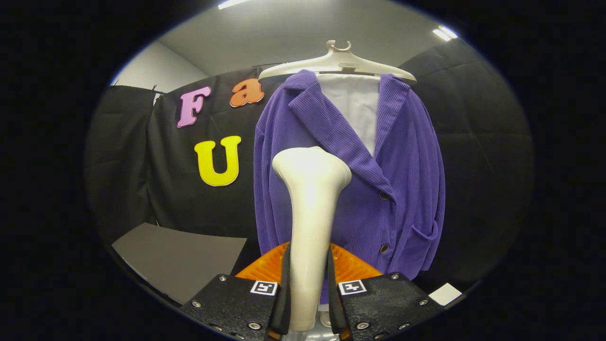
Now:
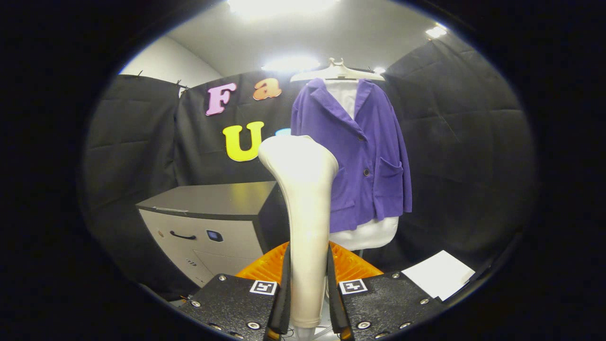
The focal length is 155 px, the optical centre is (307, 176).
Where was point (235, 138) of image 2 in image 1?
[208, 157]
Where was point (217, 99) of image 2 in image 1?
[189, 107]
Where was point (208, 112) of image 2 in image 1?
[179, 123]
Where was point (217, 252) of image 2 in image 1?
out of view
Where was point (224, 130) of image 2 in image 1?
[196, 147]
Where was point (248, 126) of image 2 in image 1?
[222, 141]
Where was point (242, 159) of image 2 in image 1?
[217, 183]
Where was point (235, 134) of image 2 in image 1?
[207, 152]
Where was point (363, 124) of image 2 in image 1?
[391, 165]
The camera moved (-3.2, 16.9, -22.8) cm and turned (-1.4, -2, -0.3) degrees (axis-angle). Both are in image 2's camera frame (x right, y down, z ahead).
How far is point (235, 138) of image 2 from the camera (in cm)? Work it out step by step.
Match in image 1: (208, 157)
Lens distortion: too large to triangulate
Estimated depth ≈ 102.9 cm
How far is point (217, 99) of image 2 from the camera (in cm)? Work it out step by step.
Match in image 1: (189, 107)
Lens distortion: too large to triangulate
Estimated depth ≈ 95.7 cm
